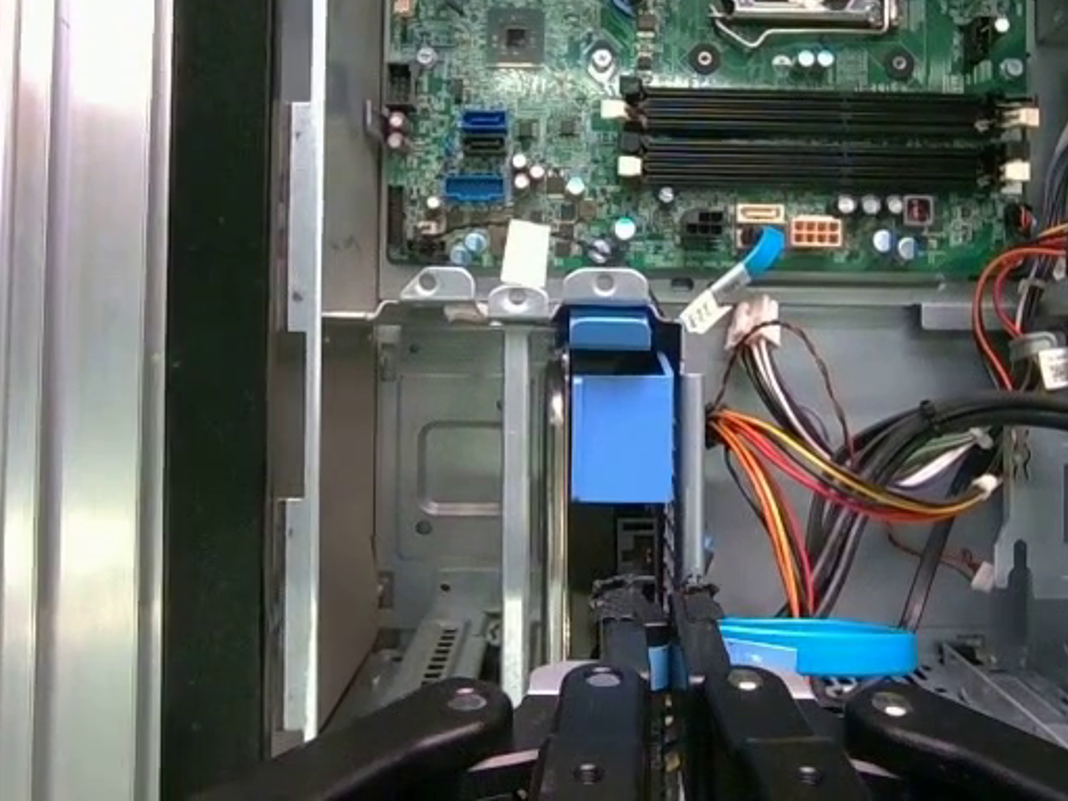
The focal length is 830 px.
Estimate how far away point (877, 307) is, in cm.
32.6
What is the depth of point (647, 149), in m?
0.31
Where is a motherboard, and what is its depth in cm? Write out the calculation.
Position in the image: (693, 23)
Edge pixels: (389, 38), (1027, 38)
Size in the image = 1027 − 389 = 638 px
Real size ≈ 24.8 cm
Depth = focal length × real size / size in the image = 830 × 24.8 / 638 = 32.3 cm
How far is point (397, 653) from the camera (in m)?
0.30
